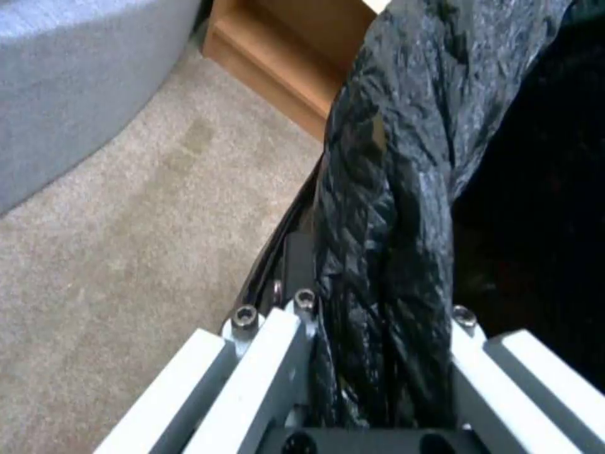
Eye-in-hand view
**Question:** How far off is pixel (348, 381) from whoever took this picture?
**Answer:** The camera is 8.0cm from pixel (348, 381).

**Question:** camera to pixel (63, 149) distance pls
**Answer:** Depth: 39.8cm.

**Question:** Need the farther of pixel (368, 181) and pixel (90, 219) from the camera.
**Answer:** Pixel (90, 219).

**Question:** How much more remote from the camera is pixel (229, 276) than pixel (353, 282)?
**Answer:** Roughly 39.6cm farther from the camera.

**Question:** Pixel (103, 316) is how far from the camera?
**Answer:** Estimated at 36.0cm.

**Question:** For the log: distance between pixel (368, 181) and pixel (229, 276)?
**Answer:** I'd say 41.9cm.

**Question:** Taking depth into account, what's the distance between pixel (348, 381) and pixel (63, 149)?
**Answer:** About 46.6cm.

